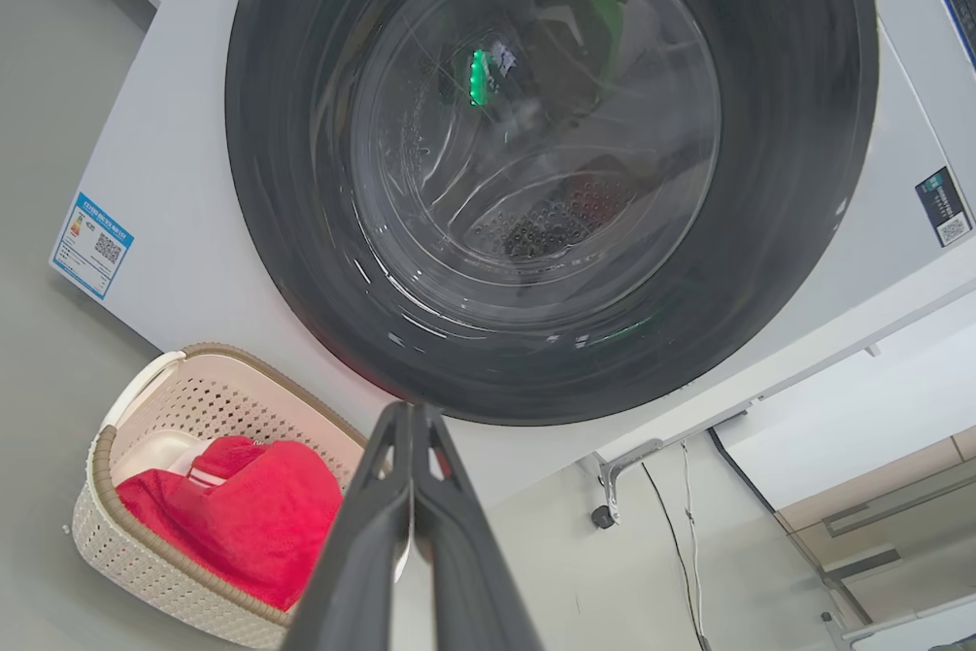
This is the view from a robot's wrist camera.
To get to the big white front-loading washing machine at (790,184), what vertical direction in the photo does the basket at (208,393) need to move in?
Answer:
up
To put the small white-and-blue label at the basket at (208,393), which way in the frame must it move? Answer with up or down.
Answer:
down
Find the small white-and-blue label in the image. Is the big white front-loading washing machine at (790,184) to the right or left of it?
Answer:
right
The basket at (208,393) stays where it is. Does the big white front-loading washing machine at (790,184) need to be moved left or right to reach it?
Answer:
left
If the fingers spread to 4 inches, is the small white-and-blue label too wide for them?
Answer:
no
